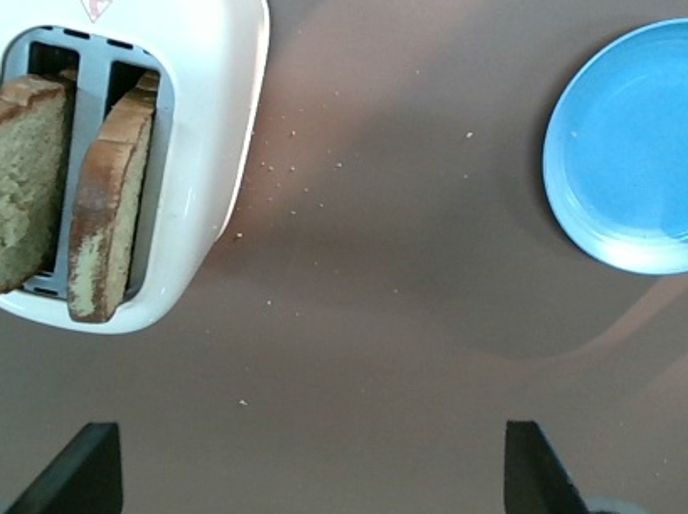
Prompt: Turning the picture 90 degrees clockwise into portrait, which half would hold the blue plate at 677,143, the top or bottom? Format: JSON
Response: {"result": "bottom"}

Prompt: Should a planner that only sees the right half of the picture be able to grasp the toaster? Format: JSON
Response: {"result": "no"}

